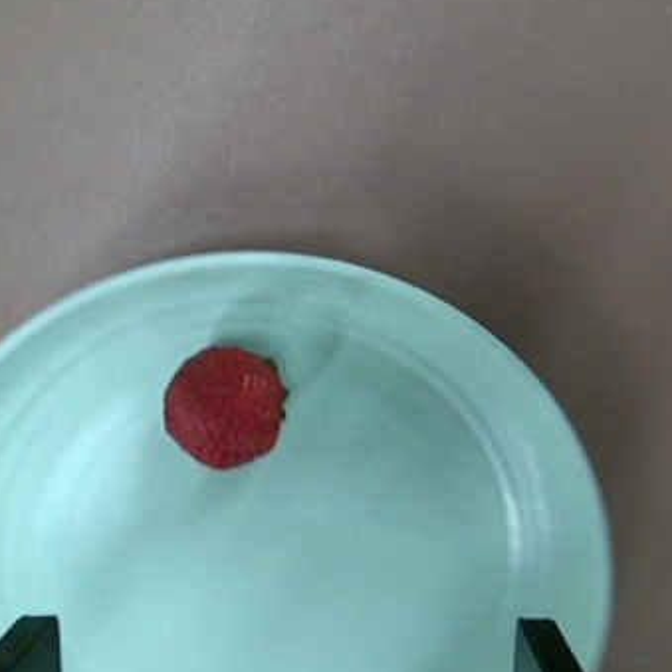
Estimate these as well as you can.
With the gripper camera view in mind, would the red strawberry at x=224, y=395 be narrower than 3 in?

Yes

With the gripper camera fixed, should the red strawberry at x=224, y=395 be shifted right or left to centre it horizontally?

right

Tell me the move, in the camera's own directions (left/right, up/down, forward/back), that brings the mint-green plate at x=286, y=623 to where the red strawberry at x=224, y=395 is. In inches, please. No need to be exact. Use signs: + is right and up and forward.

-1, +3, -1

